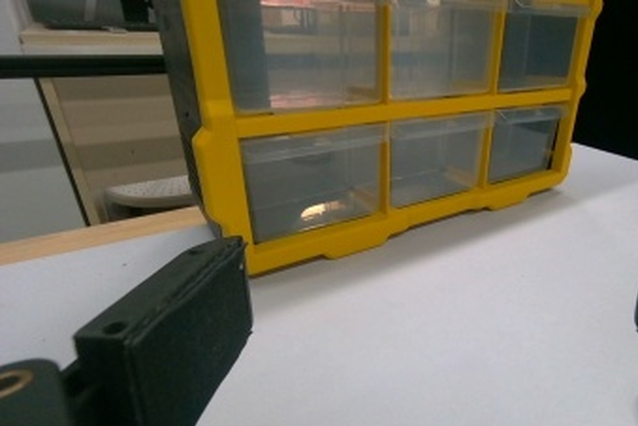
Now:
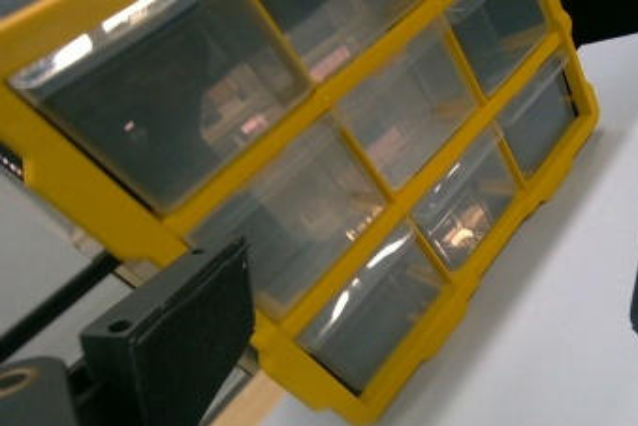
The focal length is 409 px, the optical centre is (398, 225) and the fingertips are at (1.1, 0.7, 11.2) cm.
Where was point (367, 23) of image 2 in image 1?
out of view
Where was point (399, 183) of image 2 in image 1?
[398, 96]
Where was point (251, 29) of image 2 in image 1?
out of view
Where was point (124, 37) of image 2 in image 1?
out of view
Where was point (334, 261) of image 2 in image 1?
[311, 106]
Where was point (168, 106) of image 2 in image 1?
out of view
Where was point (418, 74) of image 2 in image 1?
[456, 28]
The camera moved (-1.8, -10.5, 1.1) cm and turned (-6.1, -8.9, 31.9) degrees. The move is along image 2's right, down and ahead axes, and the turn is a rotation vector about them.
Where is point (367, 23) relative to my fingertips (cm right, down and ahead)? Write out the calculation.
Match in image 1: out of view, so can't triangulate
Estimated depth ≈ 27.8 cm
Right of the camera = (x − centre x) × depth / focal length = (367 − 398) × 27.8 / 409 = -2.1 cm
Down from the camera = (y − centre y) × depth / focal length = (23 − 225) × 27.8 / 409 = -13.7 cm
Offset = (right, down, depth) − fingertips = (-2.1, -13.7, 27.8) − (1.1, 0.7, 11.2) = (-3.2, -14.4, 16.6) cm
Would the fingertips close on that exact spot? no
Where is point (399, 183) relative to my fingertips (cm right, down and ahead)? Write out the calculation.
Match in image 1: (398, 96)
Lens distortion: small
Corrected for the turn = (398, 96) rotated by (6.1, 8.9, -31.9) degrees = (377, 52)
Parallax in y = 52 − 183 = -131 px
Pixels from centre = 52 − 225 = -173 px
Depth = (focal length × move down − pixels from centre × move ahead) / parallax = (409 × (-10.5) − (-173) × 1.1) / (-131) = (-4294.5 − (-190.3)) / (-131) = -4104.2 / (-131) = 31.3 cm
Right of the camera = (x − centre x) × depth / focal length = (399 − 398) × 31.3 / 409 = 0.1 cm
Down from the camera = (y − centre y) × depth / focal length = (183 − 225) × 31.3 / 409 = -3.2 cm
Offset = (right, down, depth) − fingertips = (0.1, -3.2, 31.3) − (1.1, 0.7, 11.2) = (-1.0, -3.9, 20.1) cm
Would the fingertips close on that exact spot? no
